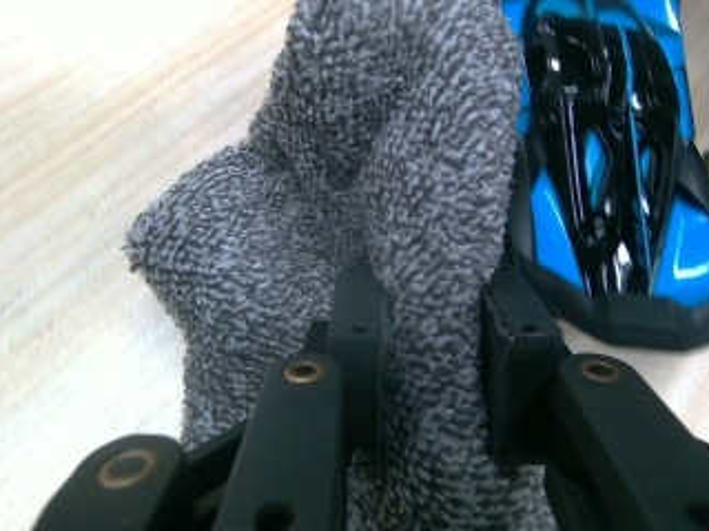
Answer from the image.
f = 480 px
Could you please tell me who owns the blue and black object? I can't tell who owns it from the photo.
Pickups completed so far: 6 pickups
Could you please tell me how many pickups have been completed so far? 6 pickups
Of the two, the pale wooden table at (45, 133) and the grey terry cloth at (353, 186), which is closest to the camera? grey terry cloth
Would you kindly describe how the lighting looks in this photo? The lighting is bright, with the upper left of the picture looking washed out.
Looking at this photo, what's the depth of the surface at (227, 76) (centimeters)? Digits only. 15
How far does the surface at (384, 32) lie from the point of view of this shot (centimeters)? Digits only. 8
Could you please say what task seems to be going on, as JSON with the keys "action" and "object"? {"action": "gripping", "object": "grey fluffy cloth"}
